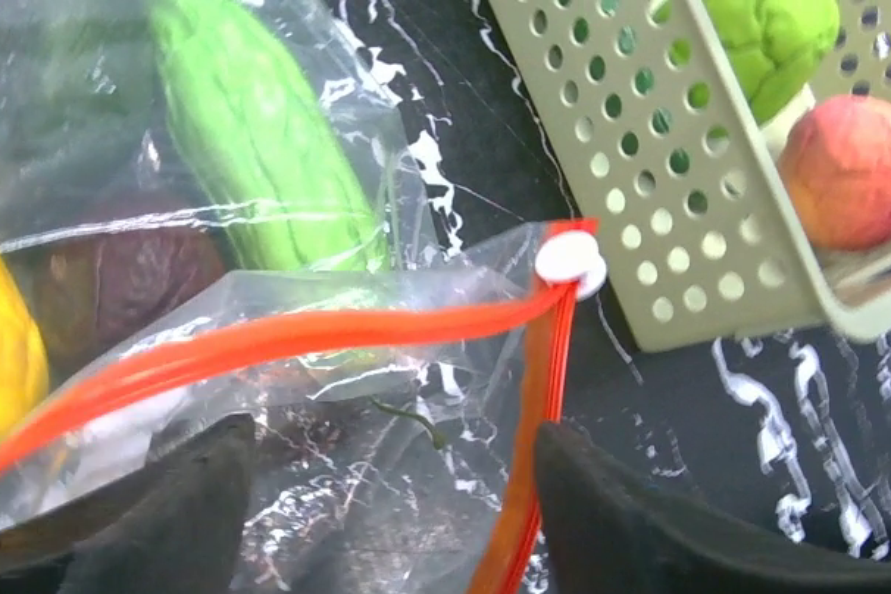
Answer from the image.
lateral correction for the white slider at pixel (566, 260): right
the long green plastic cucumber at pixel (255, 138) axial distance ahead of gripper (cm): 6.6
the long green plastic cucumber at pixel (255, 138) sideways distance from gripper (cm; positive means right): -3.5
